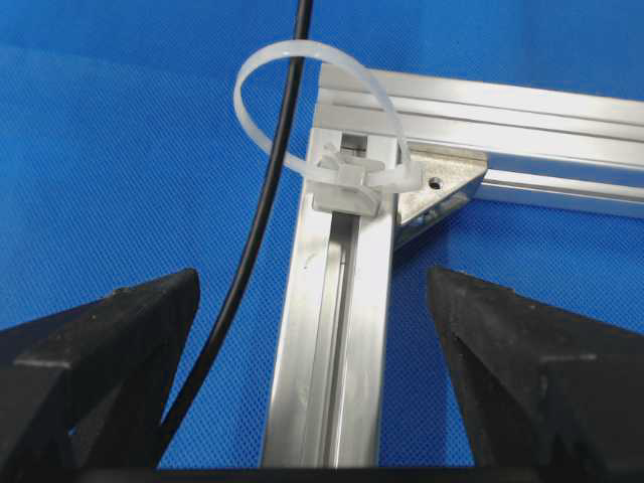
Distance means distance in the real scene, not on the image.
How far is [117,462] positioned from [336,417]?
0.065 metres

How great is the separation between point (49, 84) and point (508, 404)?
205 millimetres

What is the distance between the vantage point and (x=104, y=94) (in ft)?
0.798

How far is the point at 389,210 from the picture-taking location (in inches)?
7.54

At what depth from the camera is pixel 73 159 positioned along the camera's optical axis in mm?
229

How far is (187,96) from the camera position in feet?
0.801

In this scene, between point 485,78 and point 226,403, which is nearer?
point 226,403

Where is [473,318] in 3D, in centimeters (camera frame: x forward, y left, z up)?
(12.8, -3.0, -1.3)

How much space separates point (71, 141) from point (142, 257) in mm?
55

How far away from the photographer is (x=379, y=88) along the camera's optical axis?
15.7 cm

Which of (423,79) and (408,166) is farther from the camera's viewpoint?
(423,79)

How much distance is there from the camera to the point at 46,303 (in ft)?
0.670

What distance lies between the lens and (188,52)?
25.4 centimetres

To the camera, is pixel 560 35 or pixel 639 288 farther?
pixel 560 35

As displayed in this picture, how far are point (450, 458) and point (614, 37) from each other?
18.8 centimetres

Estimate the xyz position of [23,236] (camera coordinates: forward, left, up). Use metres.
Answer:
(0.214, 0.097, 0.004)

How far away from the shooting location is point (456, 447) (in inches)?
7.42
